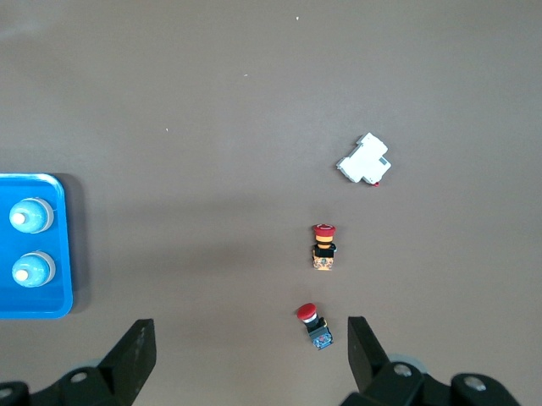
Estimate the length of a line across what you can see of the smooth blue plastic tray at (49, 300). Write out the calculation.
Actual size: about 26.5 cm
Edge pixels: (36, 173), (36, 318)
Apparent size = 318 - 173 = 145 px
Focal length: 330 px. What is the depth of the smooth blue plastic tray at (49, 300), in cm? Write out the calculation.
Distance from the camera = focal length * actual size / apparent size = 330 * 26.5 / 145 = 60.3 cm
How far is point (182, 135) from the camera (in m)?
0.58
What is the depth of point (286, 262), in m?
0.60
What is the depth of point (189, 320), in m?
0.62
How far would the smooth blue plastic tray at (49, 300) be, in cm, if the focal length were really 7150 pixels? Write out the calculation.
Distance from the camera = focal length * actual size / apparent size = 7150 * 26.5 / 145 = 1306.7 cm
